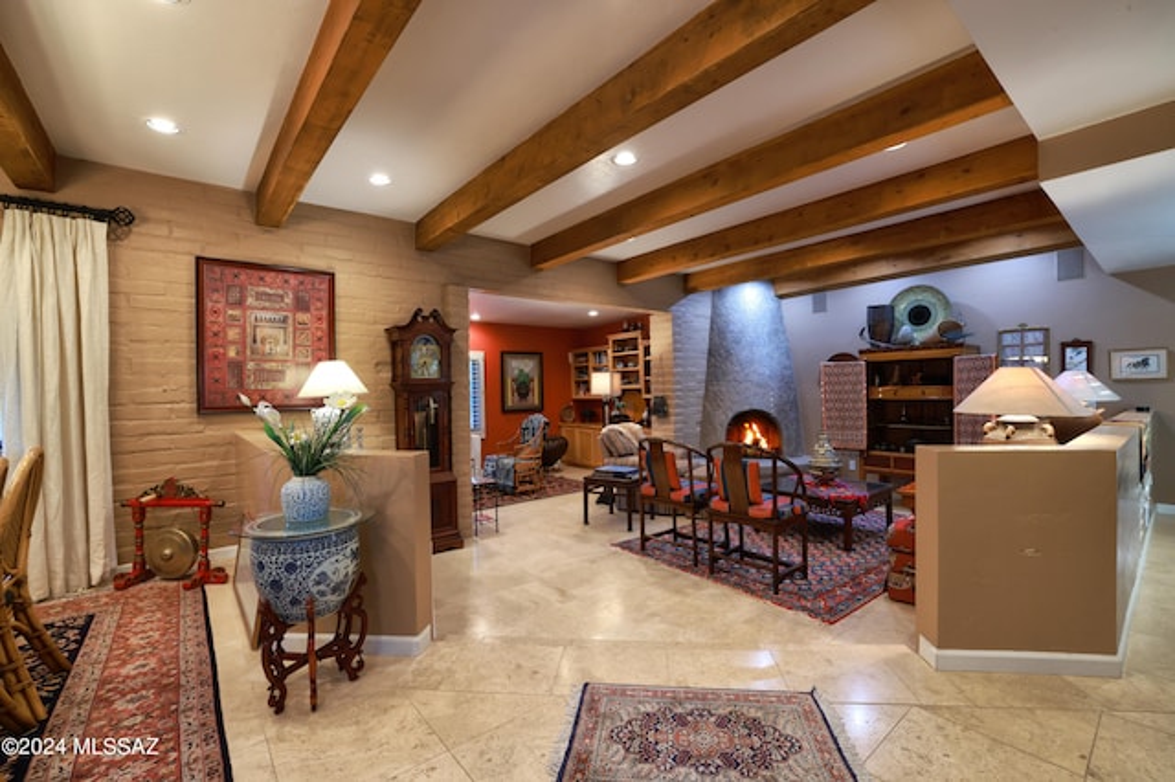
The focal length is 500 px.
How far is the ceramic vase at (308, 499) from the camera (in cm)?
215.7
